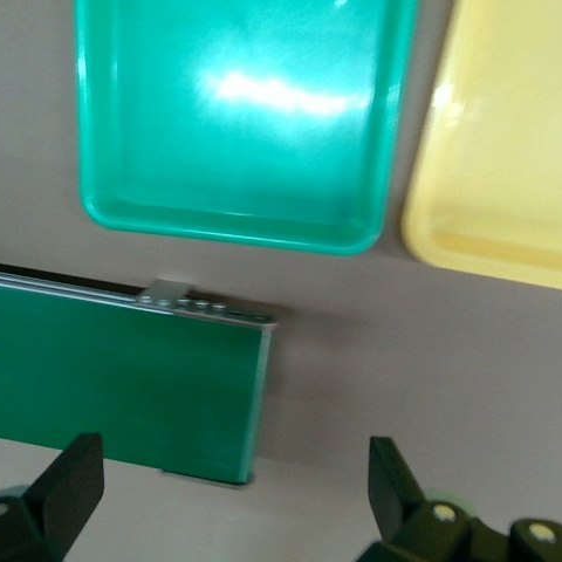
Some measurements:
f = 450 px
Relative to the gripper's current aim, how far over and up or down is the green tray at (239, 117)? 0.012 m to the left, 0.170 m up
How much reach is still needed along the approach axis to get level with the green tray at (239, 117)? 0.228 m
